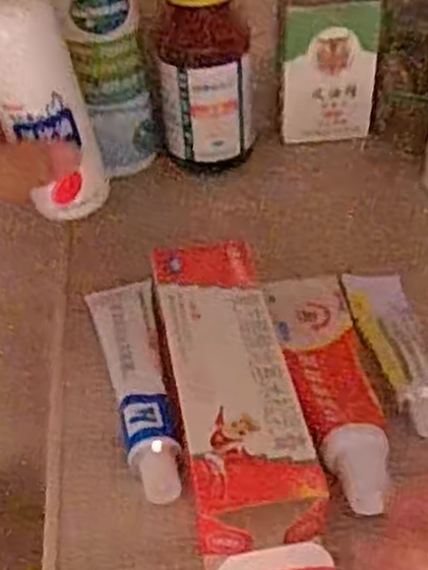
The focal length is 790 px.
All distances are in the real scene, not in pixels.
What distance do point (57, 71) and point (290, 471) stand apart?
188 mm

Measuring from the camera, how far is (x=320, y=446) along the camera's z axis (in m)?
0.256

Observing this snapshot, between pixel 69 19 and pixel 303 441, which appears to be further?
pixel 69 19

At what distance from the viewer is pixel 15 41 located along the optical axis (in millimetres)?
314

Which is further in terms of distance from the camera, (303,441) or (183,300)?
(183,300)

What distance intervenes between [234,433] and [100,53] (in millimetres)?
217

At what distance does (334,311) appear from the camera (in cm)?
32.9

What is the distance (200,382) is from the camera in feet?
0.887

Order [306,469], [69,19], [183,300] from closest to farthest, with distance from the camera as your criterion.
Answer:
1. [306,469]
2. [183,300]
3. [69,19]

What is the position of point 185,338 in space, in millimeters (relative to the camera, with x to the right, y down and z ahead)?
(-10, 20, 289)

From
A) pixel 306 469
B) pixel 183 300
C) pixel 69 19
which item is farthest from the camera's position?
pixel 69 19

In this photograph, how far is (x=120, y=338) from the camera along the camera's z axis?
30.6cm

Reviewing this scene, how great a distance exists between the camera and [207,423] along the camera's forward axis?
0.835ft

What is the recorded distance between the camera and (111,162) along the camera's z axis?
1.358ft

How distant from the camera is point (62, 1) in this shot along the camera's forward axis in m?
0.381

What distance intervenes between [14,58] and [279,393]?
0.539ft

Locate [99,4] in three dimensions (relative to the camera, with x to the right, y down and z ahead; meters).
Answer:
(-0.052, -0.124, 0.380)

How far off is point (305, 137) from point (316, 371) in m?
0.186

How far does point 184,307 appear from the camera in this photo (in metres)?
0.302

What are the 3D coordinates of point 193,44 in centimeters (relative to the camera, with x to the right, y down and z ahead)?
(-1.0, -11.5, 40.7)

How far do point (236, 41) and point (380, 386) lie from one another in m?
0.204

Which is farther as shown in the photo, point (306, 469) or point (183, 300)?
point (183, 300)

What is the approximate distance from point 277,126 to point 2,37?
170 mm
